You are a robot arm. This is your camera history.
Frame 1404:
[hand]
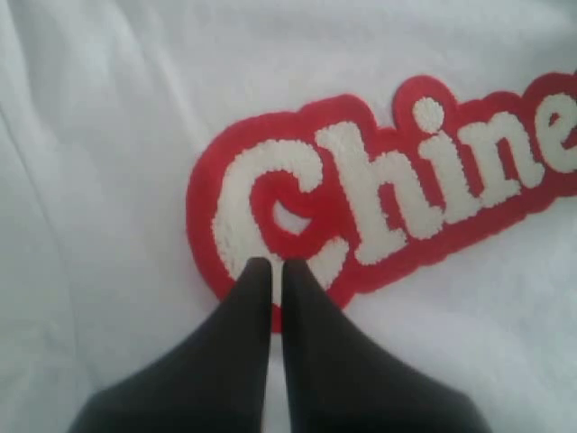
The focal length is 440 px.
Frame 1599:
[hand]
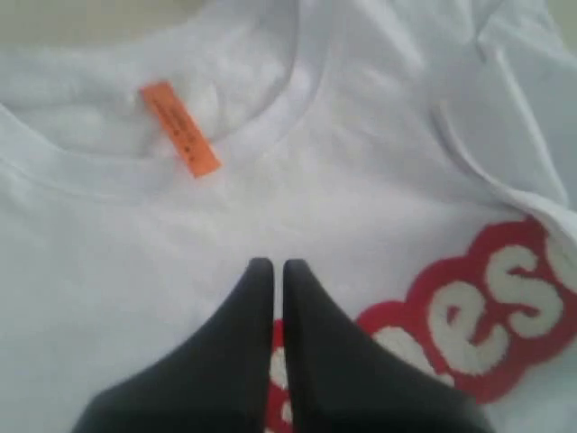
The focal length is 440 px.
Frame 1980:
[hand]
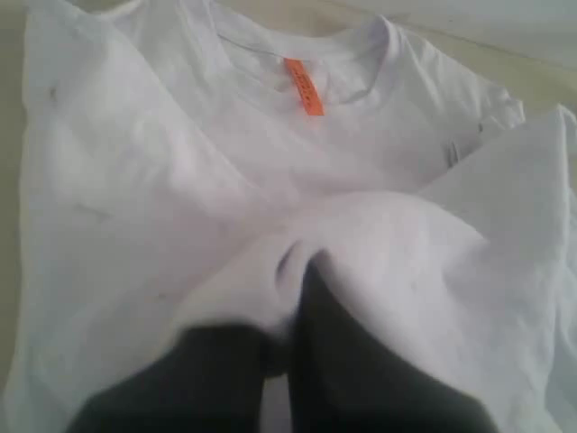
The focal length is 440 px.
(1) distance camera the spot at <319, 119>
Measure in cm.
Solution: 33.6
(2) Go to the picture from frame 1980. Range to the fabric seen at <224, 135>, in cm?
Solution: 28.4
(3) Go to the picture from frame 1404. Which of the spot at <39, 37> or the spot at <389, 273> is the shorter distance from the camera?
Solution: spot at <39, 37>
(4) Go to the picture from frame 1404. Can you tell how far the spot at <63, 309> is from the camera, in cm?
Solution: 14.6
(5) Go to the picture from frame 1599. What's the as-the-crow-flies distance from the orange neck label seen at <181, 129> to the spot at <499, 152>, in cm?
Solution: 16.6
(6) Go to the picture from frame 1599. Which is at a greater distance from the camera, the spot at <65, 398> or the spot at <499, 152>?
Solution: spot at <499, 152>
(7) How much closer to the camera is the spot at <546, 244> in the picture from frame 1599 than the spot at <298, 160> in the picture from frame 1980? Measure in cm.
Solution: 8.3
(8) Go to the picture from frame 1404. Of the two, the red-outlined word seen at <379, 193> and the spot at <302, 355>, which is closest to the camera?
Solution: spot at <302, 355>
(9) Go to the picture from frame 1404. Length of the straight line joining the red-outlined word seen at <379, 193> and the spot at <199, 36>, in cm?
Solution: 10.1
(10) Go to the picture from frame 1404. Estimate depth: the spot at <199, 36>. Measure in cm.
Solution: 17.8
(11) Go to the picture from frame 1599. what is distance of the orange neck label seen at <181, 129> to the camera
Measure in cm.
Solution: 19.7
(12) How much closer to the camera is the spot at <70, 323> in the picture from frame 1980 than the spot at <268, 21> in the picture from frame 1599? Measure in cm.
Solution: 3.2
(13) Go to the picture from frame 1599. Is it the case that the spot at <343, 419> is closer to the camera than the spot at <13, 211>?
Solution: yes
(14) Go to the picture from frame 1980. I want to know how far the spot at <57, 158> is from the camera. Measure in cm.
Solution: 21.8
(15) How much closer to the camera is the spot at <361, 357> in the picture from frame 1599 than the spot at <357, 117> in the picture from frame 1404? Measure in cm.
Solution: 13.3
